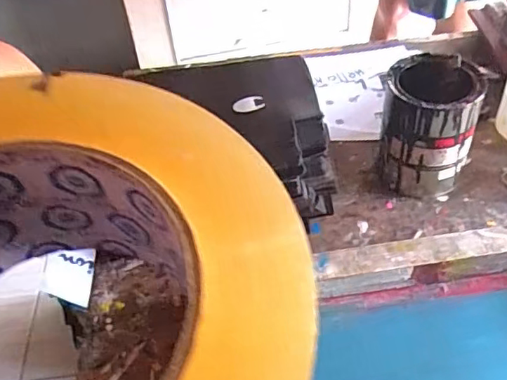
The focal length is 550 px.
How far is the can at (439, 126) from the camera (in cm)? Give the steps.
Edges: (432, 53), (432, 198)
True size ≈ 17.9 cm
Size in the image = 198 - 53 = 145 px
Distance = focal length * true size / size in the image = 550 * 17.9 / 145 = 67.9 cm
